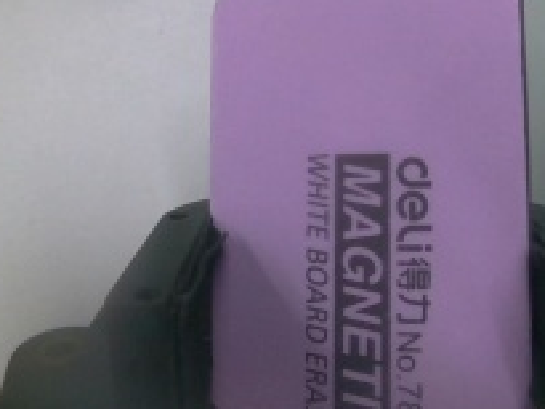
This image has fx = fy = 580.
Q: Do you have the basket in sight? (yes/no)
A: No
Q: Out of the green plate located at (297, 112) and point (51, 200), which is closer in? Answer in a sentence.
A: I can't spot any green plate.
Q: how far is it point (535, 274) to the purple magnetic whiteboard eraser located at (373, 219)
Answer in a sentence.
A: The distance is about 2.5 centimeters.
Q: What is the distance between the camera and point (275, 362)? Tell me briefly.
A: Close to 8.9 centimeters.
